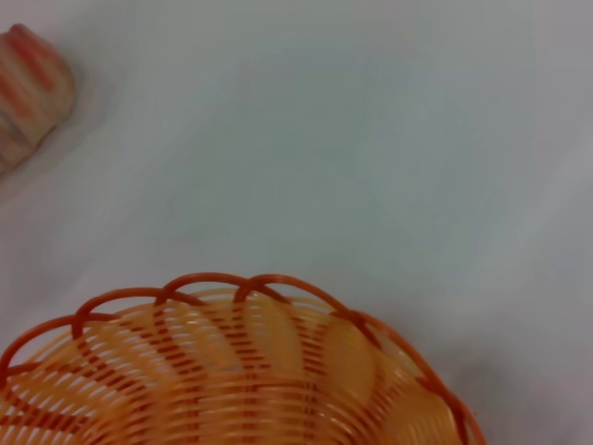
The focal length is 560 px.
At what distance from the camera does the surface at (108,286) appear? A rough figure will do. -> 25 cm
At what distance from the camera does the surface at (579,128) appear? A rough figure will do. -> 24 cm
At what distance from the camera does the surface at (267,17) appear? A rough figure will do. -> 30 cm
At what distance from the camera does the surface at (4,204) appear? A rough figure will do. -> 29 cm
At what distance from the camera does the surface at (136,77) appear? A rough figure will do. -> 30 cm
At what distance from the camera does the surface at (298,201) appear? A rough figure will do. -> 25 cm
